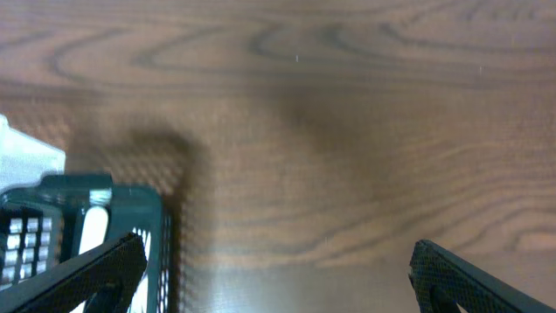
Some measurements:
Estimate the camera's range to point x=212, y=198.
About 0.307 m.
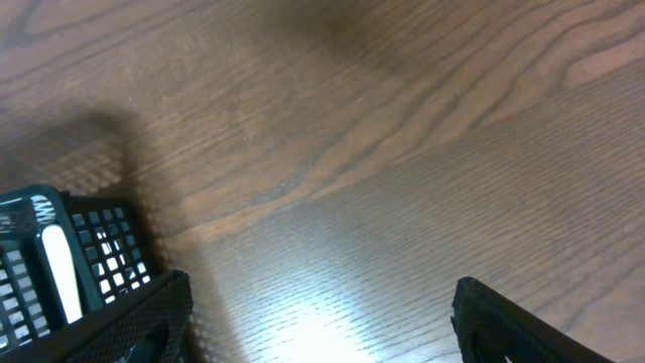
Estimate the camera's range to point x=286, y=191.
About 0.280 m.
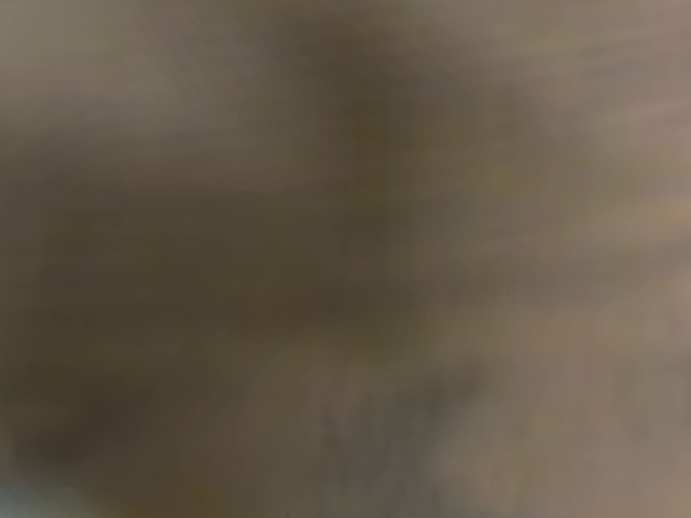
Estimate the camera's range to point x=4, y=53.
About 0.207 m.
